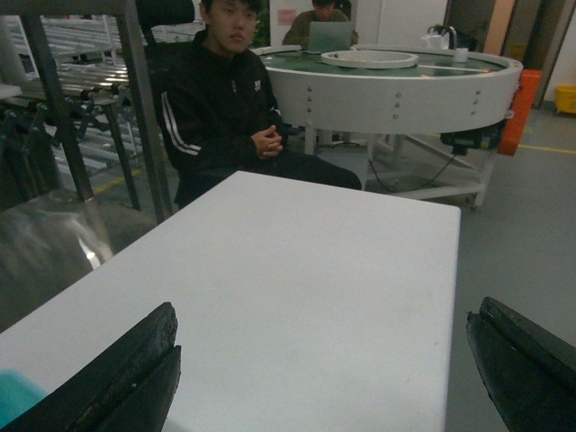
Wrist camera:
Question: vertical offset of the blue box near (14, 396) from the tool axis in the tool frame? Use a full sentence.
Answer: The up/down move of the end effector in its own frame that lines it up with the blue box near (14, 396) is 17.4 cm down.

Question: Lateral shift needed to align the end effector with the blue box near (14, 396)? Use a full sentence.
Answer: The lateral offset of the blue box near (14, 396) from the gripper fingertips is 21.4 cm to the left.

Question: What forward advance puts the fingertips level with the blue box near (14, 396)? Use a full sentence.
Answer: The fingertips would come level with the blue box near (14, 396) after a forward move of 9.3 cm.

